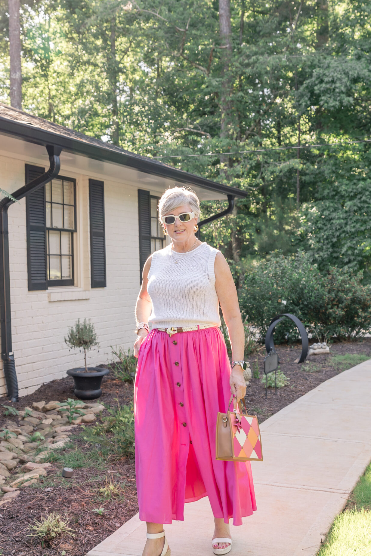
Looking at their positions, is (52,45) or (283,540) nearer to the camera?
(283,540)

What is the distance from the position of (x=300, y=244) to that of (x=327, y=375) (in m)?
12.7

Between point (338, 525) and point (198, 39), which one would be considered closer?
point (338, 525)

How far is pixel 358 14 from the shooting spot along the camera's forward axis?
65.8 ft

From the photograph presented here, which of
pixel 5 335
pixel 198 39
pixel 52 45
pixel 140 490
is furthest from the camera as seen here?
pixel 52 45

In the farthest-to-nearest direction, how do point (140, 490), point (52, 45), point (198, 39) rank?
point (52, 45), point (198, 39), point (140, 490)

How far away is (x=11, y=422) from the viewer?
5808 mm

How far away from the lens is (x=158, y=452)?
2853 millimetres

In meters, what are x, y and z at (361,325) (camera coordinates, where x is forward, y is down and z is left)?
(11.12, 0.87, -3.20)

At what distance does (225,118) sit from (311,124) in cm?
421

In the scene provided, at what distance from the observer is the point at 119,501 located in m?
3.83

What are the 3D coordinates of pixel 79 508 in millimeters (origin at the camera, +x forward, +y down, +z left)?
(3695, 1395, 640)

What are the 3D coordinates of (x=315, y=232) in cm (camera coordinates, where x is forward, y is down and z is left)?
(2009, -148, -427)

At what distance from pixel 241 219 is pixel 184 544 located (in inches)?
693

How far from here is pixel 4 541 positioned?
3.28 m

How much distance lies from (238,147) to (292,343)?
10.6m

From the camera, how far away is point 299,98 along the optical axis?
797 inches

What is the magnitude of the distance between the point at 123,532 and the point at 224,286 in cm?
152

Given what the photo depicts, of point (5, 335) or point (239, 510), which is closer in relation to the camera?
point (239, 510)

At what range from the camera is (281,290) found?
35.5 feet

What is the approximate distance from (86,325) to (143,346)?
4228mm

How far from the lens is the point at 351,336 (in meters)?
11.5

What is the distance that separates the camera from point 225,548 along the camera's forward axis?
3065 millimetres
